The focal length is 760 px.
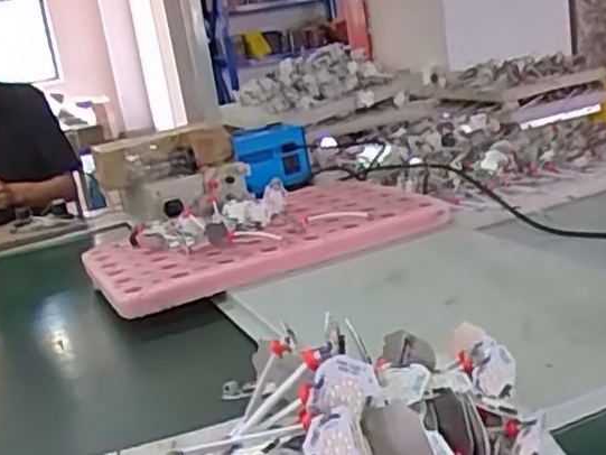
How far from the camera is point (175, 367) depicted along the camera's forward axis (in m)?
1.105

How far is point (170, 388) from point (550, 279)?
562 millimetres

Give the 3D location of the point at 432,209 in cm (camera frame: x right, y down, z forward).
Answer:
(21.5, -3.1, 127.2)

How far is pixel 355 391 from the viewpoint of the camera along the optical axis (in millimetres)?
463

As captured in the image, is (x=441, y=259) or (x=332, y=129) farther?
(x=332, y=129)

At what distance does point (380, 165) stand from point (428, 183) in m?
0.243

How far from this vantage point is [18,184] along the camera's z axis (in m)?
1.975

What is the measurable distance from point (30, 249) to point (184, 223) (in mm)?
596

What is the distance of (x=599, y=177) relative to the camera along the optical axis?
1387 mm

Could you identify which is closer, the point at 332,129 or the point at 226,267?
the point at 226,267

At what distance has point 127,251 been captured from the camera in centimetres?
128.7

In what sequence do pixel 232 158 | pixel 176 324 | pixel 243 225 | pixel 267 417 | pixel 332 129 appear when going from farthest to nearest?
pixel 332 129 → pixel 232 158 → pixel 243 225 → pixel 176 324 → pixel 267 417

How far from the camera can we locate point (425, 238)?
1.193 m

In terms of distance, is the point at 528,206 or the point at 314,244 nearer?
the point at 314,244

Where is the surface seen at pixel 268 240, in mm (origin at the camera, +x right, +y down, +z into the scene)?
(-54, 20, 1189)

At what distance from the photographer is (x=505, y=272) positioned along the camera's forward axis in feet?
3.338

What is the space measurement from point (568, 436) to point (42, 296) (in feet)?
4.357

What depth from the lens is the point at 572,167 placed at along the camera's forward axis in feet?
4.715

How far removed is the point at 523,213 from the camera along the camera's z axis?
4.364ft

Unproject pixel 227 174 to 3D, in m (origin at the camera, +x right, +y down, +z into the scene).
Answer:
(-0.155, -0.110, 1.572)

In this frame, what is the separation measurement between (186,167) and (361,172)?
37.7 cm

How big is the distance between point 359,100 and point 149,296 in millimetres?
1273

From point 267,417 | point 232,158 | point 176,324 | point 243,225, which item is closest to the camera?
point 267,417
